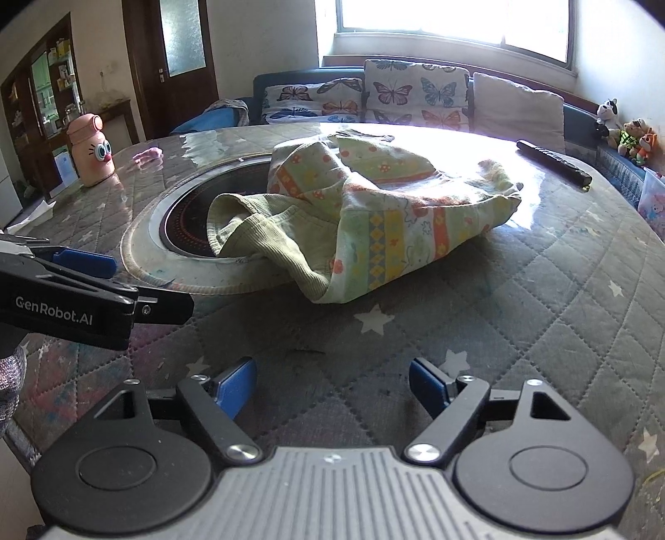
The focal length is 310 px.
<question>quick q: the point at (515, 342) under 0.4 meters from the cam? Reply YES or NO.</question>
<answer>YES</answer>
<question>quick q: the point at (443, 177) under 0.47 meters from the cam? Reply YES or NO.</question>
<answer>YES</answer>
<question>quick q: the point at (103, 99) under 4 meters from the cam? Reply YES or NO.</question>
<answer>YES</answer>
<question>quick q: the point at (341, 347) under 0.09 meters from the cam? Reply YES or NO.</question>
<answer>NO</answer>
